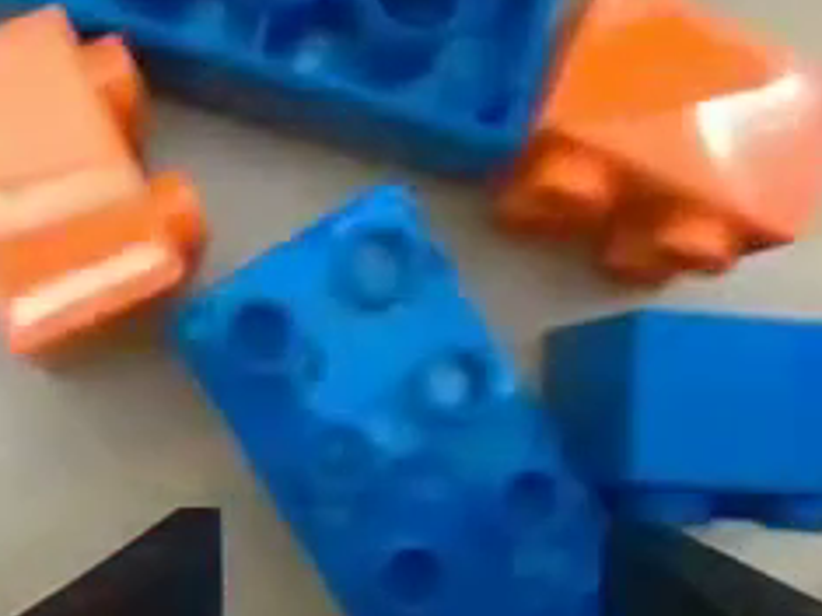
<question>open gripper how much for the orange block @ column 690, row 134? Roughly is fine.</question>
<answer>I'd put it at 3 cm.</answer>
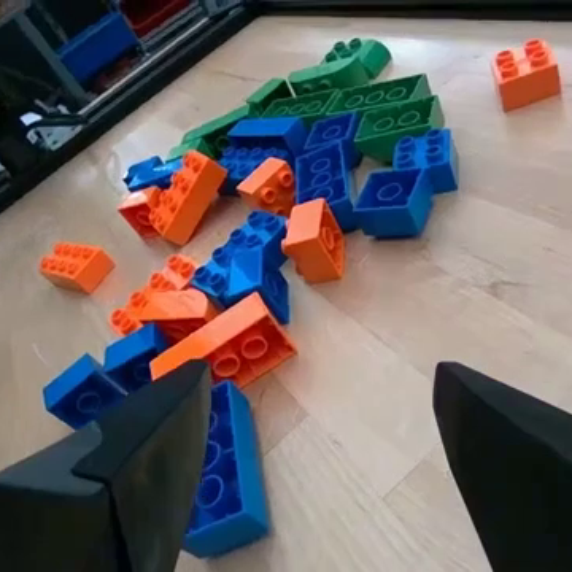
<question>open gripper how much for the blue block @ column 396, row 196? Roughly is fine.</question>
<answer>I'd put it at 4 cm.</answer>
